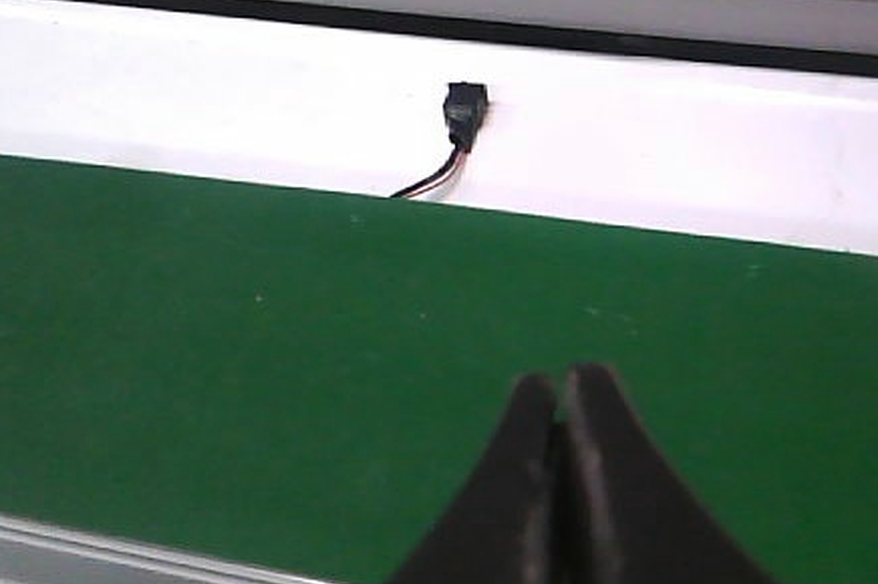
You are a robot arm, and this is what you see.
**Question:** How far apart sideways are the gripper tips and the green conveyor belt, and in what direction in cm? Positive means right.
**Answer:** -11.0

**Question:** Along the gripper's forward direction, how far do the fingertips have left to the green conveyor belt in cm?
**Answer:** 20.2

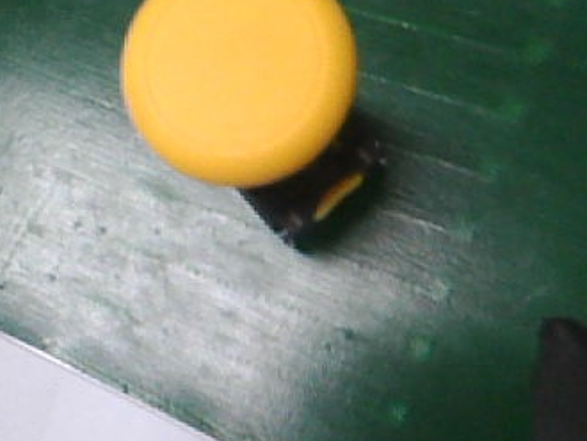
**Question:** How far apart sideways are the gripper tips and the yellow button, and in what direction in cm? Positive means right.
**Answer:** -0.3

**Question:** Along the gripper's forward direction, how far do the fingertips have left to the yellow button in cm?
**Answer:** 3.7

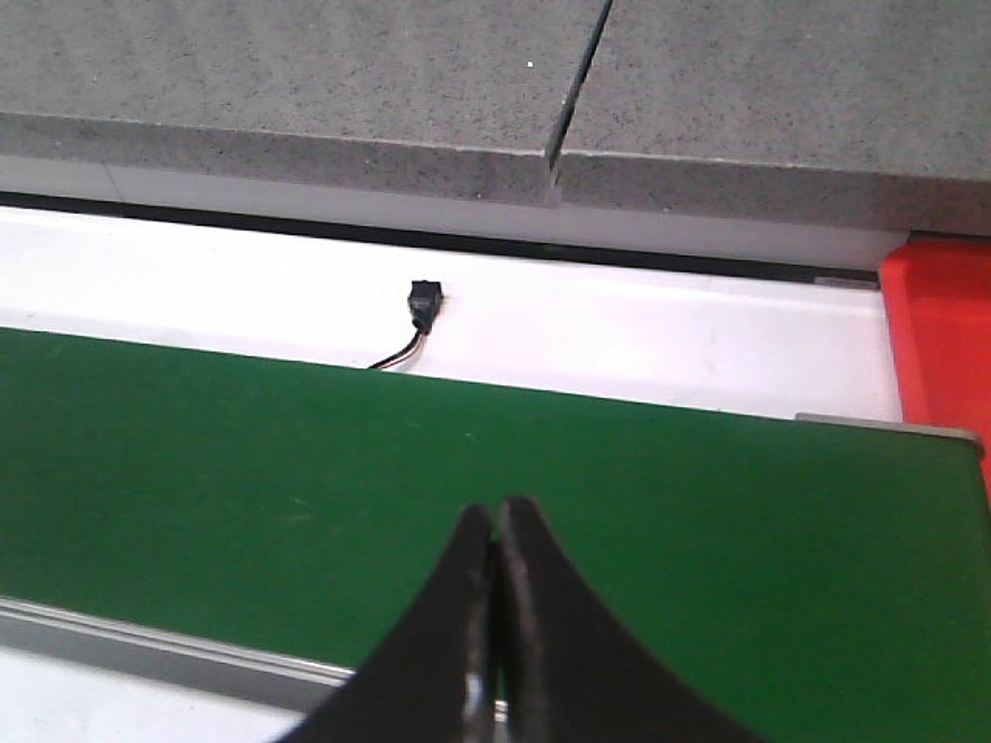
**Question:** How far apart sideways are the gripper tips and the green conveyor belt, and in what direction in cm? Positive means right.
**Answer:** -10.7

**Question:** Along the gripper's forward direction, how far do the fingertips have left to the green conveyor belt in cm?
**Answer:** 20.4

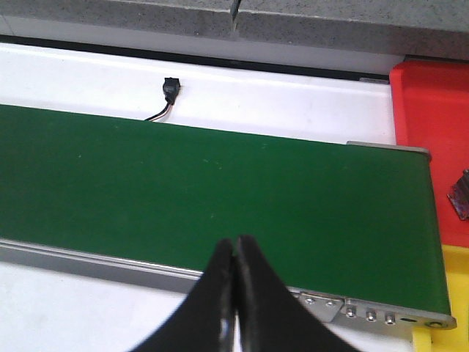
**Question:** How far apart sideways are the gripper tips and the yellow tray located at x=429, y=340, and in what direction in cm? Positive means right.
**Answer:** 15.3

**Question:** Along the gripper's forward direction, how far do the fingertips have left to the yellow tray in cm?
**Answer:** 12.7

